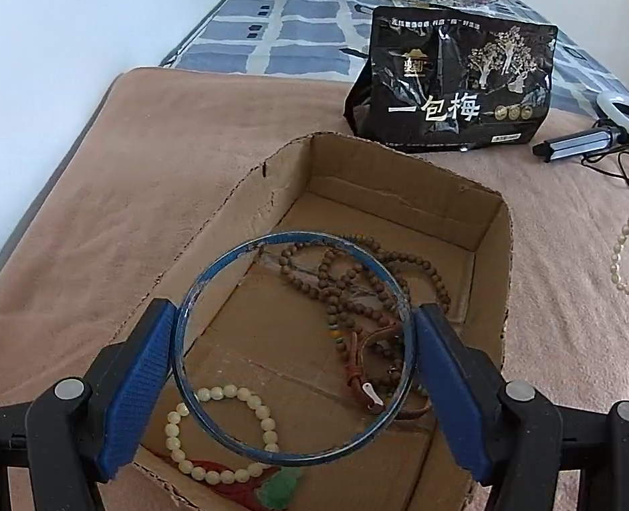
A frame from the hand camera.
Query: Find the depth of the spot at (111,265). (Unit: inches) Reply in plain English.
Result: I'd say 11.2 inches.
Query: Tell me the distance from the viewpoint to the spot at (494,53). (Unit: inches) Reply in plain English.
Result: I'd say 14.0 inches.
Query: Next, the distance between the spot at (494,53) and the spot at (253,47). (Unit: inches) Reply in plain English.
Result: About 16.5 inches apart.
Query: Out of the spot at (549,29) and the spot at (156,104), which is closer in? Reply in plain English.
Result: The spot at (549,29).
